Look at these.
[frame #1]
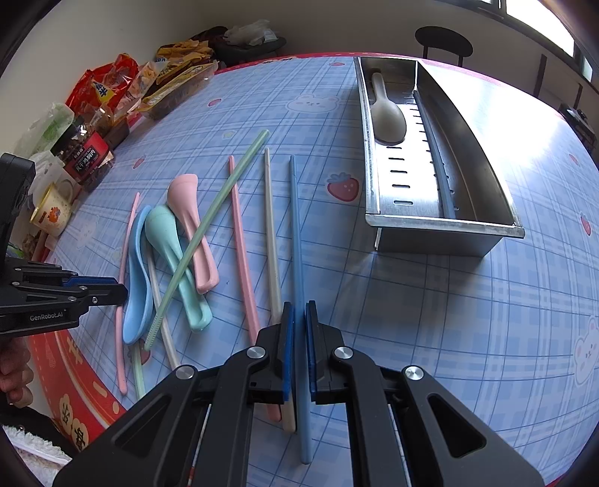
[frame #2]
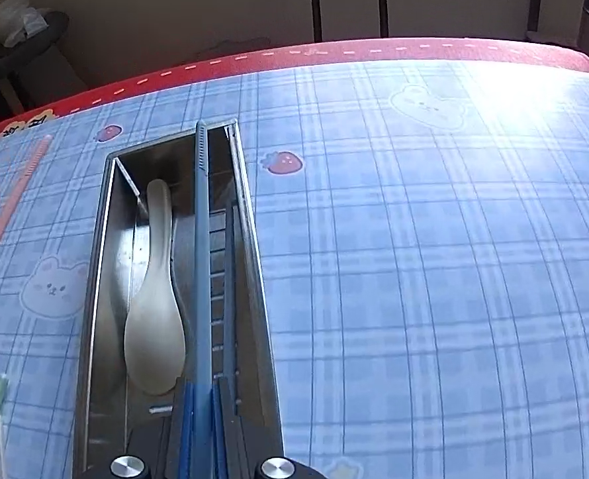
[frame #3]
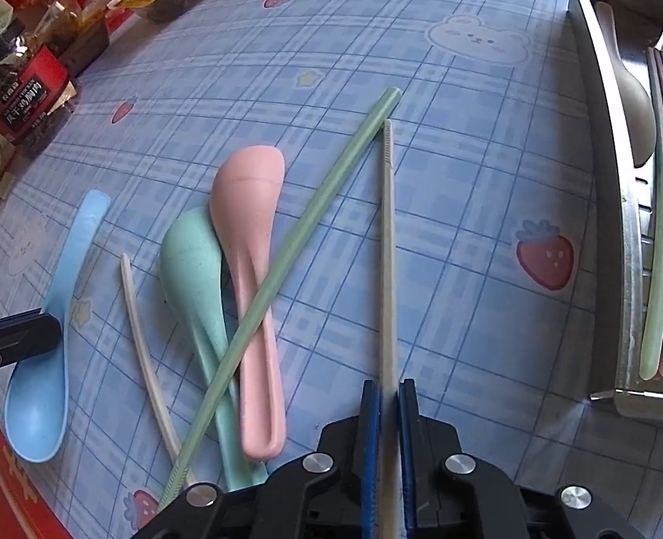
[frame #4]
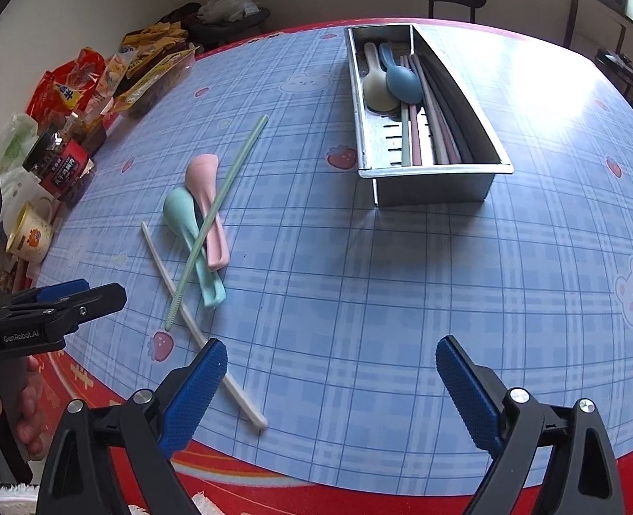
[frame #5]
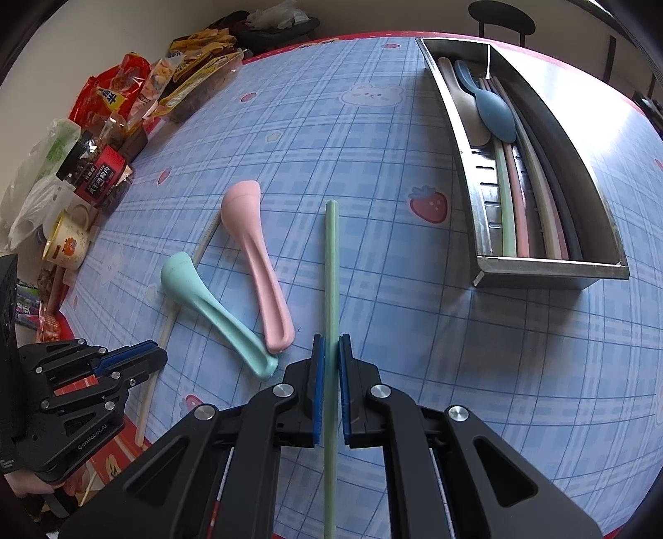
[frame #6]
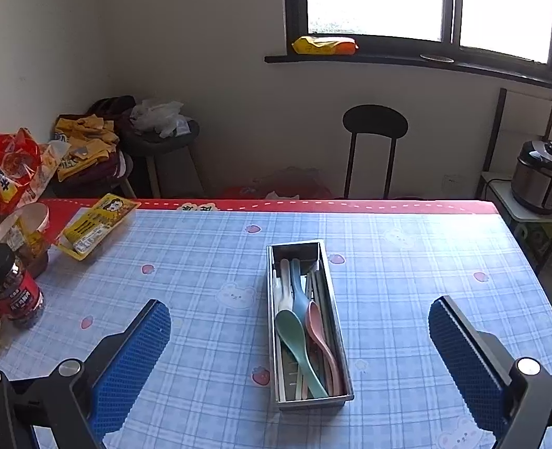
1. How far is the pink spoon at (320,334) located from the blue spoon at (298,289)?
Just about 93 millimetres.
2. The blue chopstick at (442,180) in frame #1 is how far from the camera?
The blue chopstick at (442,180) in frame #1 sits about 148 millimetres away.
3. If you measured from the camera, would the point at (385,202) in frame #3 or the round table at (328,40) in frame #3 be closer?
That's the point at (385,202) in frame #3.
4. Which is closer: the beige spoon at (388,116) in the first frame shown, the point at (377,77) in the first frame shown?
Should be the beige spoon at (388,116) in the first frame shown.
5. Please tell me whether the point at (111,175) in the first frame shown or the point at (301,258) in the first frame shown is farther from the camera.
The point at (111,175) in the first frame shown is the more distant one.
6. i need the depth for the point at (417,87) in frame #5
Its depth is about 198 millimetres.
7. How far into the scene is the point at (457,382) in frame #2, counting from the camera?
It's roughly 193 millimetres from the lens.
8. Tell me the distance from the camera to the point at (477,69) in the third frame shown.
It's 179 millimetres away.
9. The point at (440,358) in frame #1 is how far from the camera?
Depth: 101 millimetres.
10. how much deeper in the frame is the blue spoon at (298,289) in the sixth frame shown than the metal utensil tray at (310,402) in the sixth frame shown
Approximately 171 millimetres.
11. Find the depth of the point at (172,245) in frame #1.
164 millimetres from the camera.
